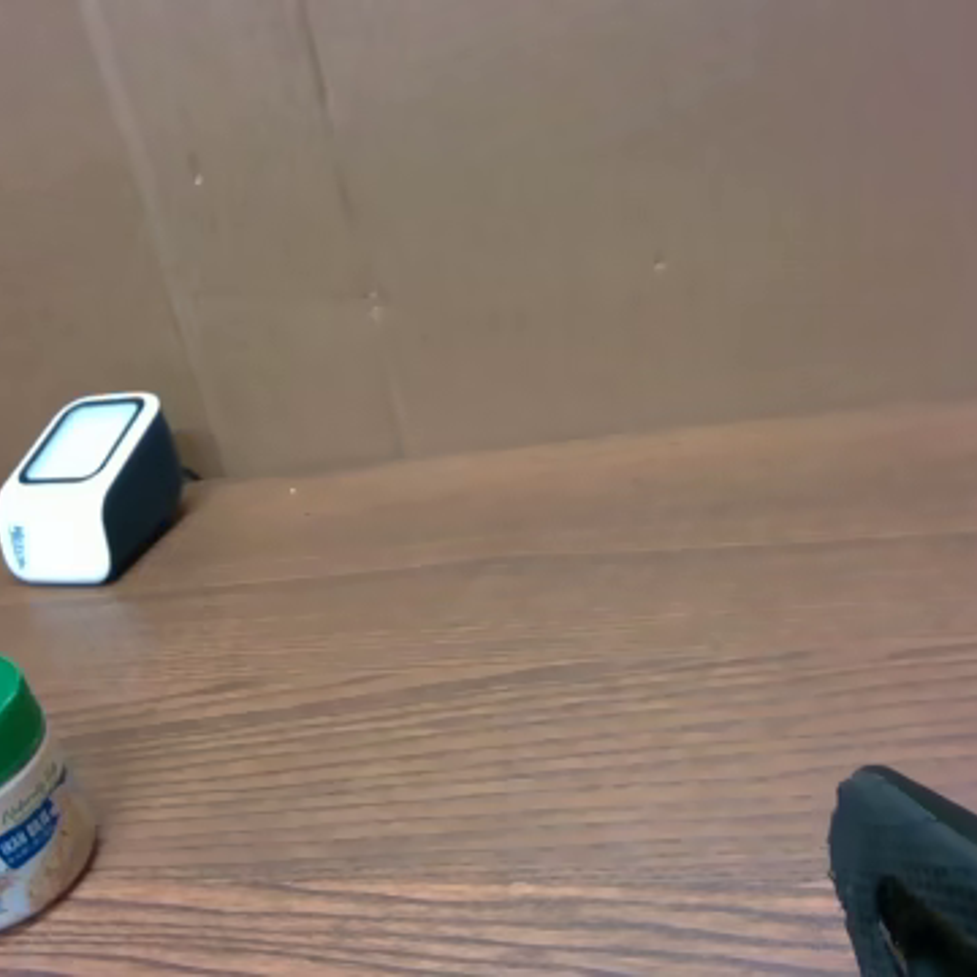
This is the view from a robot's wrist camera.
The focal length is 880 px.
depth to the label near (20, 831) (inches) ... 13
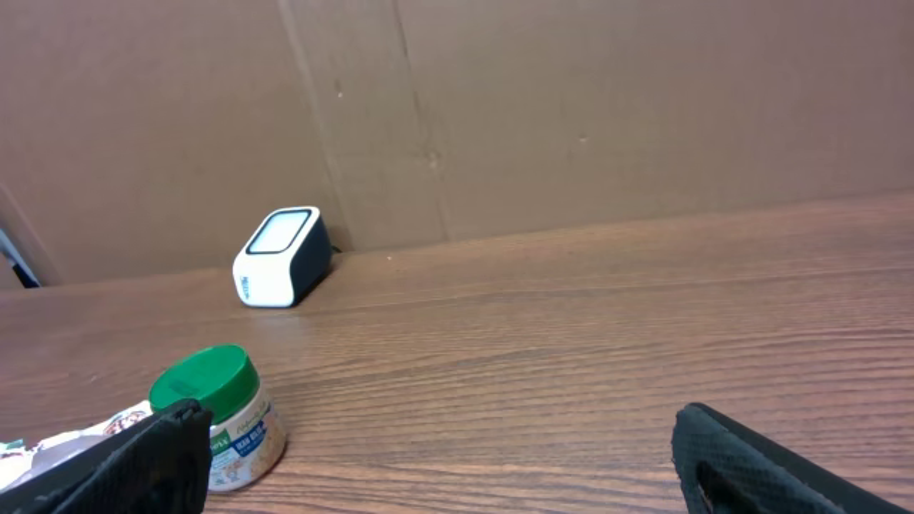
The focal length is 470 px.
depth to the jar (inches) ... 12
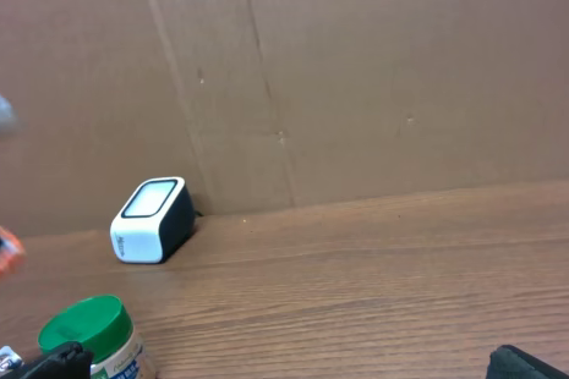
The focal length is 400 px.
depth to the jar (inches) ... 12
